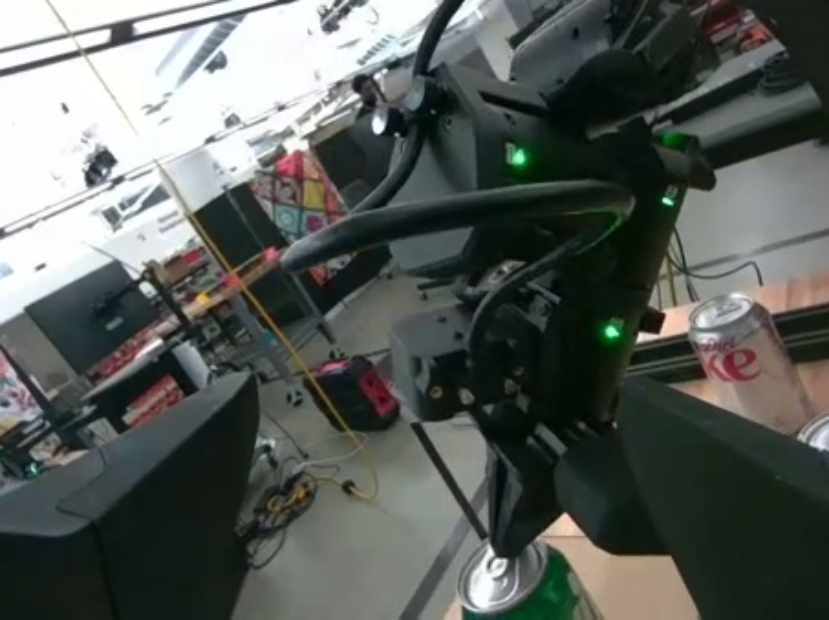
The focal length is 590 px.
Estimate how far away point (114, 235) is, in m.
4.59
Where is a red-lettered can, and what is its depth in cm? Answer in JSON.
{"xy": [749, 366], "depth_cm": 49.1}
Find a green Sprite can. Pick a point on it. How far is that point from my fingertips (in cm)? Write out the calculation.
Where the fingertips would meet: pixel (440, 399), depth ≈ 11.0 cm
Green Sprite can: pixel (524, 586), depth ≈ 31.1 cm
Ahead = object depth - fingertip depth = 31.1 - 11.0 = 20.1 cm
Right of the fingertips ≈ 6.3 cm
Down from the fingertips ≈ 13.4 cm
Total distance = sqrt(ahead^2 + right^2 + down^2) = sqrt(20.1^2 + 6.3^2 + 13.4^2) = 25.0 cm
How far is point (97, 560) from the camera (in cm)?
5.8
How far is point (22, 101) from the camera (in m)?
4.11
